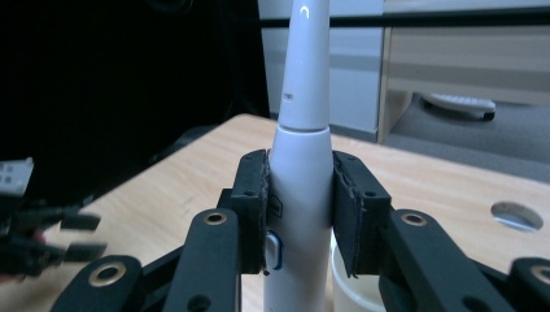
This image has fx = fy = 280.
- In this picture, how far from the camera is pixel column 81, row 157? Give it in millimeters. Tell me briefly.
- About 1122mm.
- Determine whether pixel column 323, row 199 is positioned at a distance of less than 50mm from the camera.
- no
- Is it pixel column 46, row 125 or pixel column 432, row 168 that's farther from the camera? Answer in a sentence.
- The farther one is pixel column 46, row 125.
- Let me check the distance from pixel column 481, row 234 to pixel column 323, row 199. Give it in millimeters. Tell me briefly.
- About 335mm.
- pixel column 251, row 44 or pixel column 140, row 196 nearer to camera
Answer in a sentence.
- I'd say pixel column 140, row 196.
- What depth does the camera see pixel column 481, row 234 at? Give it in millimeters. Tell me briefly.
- 326mm or so.
